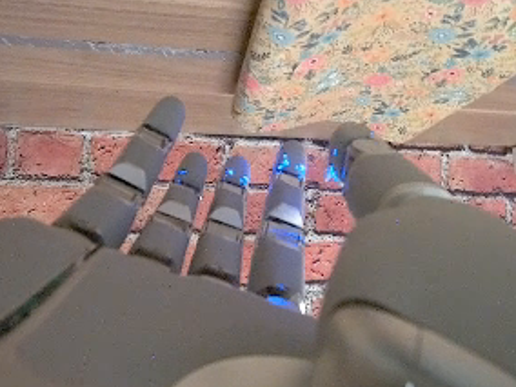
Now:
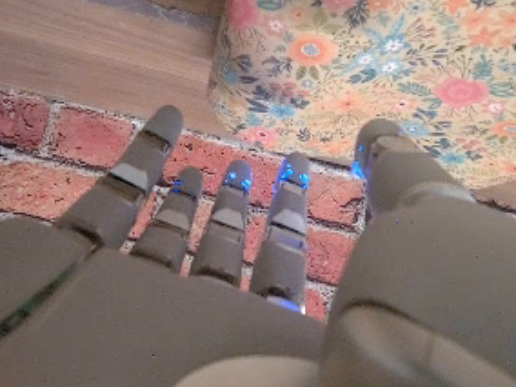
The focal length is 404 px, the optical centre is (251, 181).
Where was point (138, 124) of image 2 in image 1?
[89, 134]
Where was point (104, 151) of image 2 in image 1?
[62, 163]
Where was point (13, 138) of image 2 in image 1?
out of view
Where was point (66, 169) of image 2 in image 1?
[32, 184]
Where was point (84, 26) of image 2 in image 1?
[35, 64]
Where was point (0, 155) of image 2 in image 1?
out of view
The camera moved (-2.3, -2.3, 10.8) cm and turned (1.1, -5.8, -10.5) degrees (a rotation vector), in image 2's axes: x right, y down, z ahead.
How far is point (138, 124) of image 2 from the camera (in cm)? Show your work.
In image 1: (89, 134)
Lens distortion: small
With the camera's turn undone = (89, 134) rotated by (-1.1, 5.8, 10.5) degrees = (145, 119)
Disparity in x = 145 - 138 = 7 px, too small to triangulate
Depth ~ 49.1 cm
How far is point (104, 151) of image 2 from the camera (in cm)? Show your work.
In image 1: (62, 163)
Lens distortion: small
With the camera's turn undone = (62, 163) rotated by (-1.1, 5.8, 10.5) degrees = (115, 142)
Disparity in x = 115 - 104 = 11 px
Pixels from centre = 115 - 251 = -136 px
Depth = (focal length * move right - pixels from centre * move ahead) / disparity = (404 * (-2.3) - (-136) * 10.8) / 11 = (-929.2 - (-1468.8)) / 11 = 539.6 / 11 = 49.1 cm
